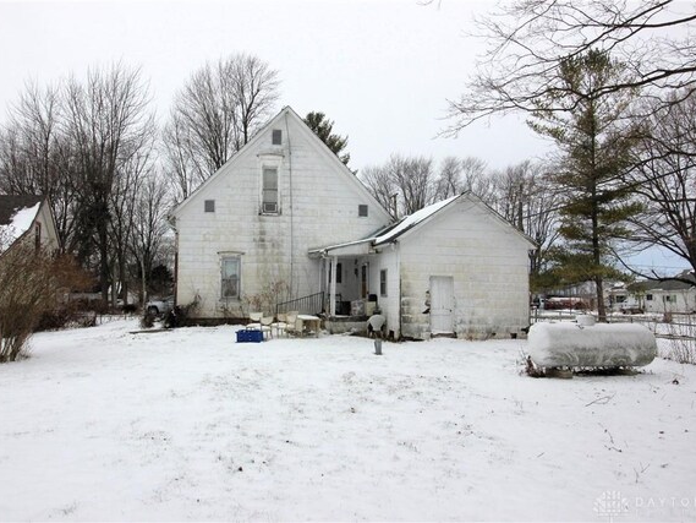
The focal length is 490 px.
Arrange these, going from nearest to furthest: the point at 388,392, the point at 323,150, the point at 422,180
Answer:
the point at 388,392 → the point at 323,150 → the point at 422,180

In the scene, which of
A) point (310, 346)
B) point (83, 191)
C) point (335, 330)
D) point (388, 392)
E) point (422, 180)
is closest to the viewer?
point (388, 392)

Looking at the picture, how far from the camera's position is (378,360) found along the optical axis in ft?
38.5

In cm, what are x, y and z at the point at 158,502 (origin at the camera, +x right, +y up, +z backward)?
(-168, -214, -432)

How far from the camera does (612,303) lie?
6476cm

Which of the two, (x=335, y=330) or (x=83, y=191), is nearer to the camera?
(x=335, y=330)

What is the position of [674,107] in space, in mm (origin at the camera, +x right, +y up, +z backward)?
(4857, 2294, -7411)

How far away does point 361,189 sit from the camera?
2080 cm

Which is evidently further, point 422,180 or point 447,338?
point 422,180

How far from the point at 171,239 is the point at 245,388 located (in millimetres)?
45749

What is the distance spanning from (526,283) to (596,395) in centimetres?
870

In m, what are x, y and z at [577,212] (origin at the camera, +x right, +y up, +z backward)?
(10.49, 2.23, -22.64)

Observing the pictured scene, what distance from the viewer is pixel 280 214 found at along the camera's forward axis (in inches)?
791

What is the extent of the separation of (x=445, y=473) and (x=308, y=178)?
16.4 meters

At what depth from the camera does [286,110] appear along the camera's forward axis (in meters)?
20.2

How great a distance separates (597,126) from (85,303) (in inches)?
1012

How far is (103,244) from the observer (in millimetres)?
36116

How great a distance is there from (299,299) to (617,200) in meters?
14.9

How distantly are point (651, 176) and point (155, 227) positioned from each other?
42.4m

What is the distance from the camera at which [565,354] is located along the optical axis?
9.86 metres

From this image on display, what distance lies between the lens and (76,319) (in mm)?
22530

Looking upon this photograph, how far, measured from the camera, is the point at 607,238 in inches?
904

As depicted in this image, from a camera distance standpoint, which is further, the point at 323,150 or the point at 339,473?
the point at 323,150
